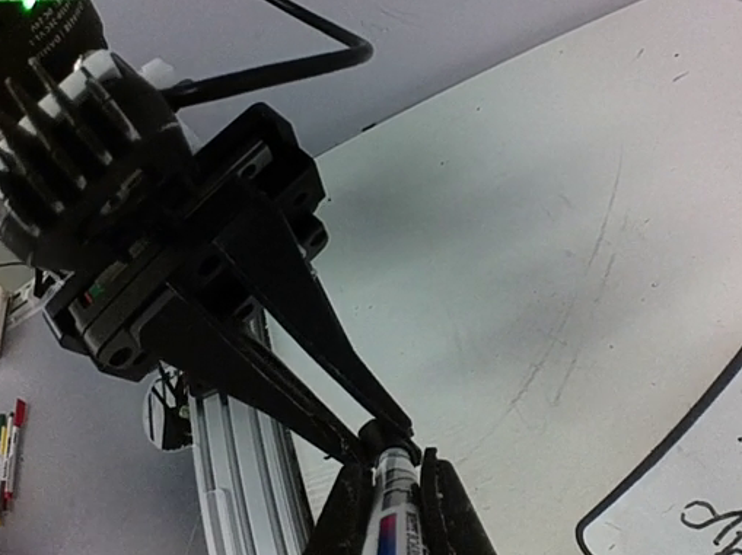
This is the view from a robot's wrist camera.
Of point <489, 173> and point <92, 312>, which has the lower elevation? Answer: point <489, 173>
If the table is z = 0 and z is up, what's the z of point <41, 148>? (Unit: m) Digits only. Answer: 0.354
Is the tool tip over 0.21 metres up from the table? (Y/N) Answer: Y
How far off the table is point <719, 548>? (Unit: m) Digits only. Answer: 0.102
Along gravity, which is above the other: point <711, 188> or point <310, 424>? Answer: point <310, 424>
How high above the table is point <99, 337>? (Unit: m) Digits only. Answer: 0.293
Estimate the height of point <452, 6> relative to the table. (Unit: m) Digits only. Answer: 0.090
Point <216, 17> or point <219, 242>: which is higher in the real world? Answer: point <219, 242>
